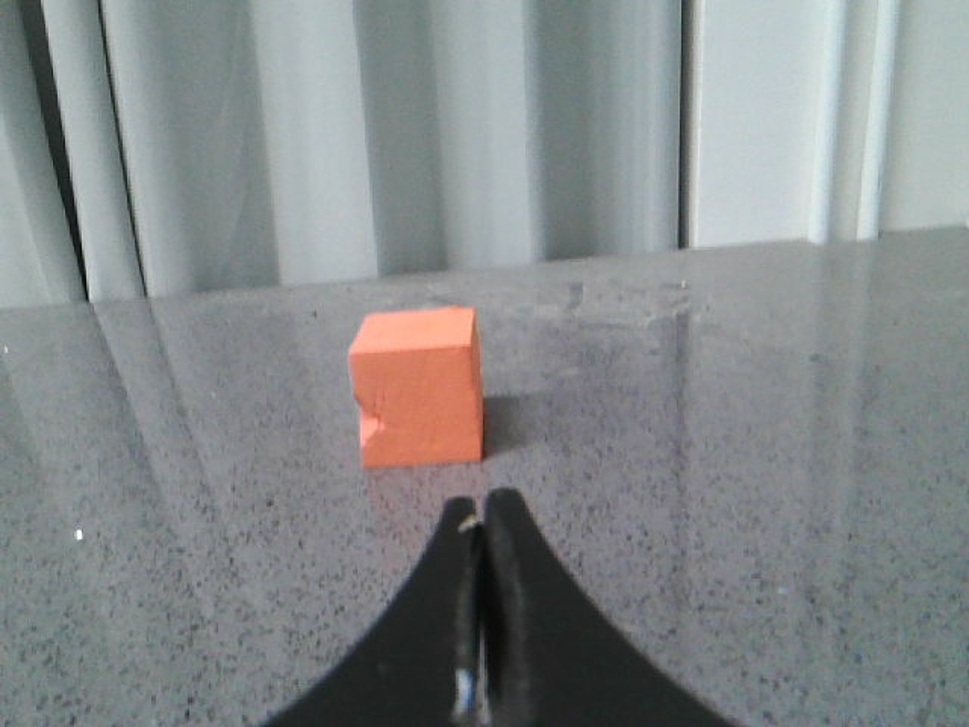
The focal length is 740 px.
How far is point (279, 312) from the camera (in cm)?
65.5
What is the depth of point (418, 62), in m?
0.675
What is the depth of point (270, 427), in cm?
42.9
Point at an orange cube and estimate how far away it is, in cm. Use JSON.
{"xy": [415, 359], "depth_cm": 35.2}
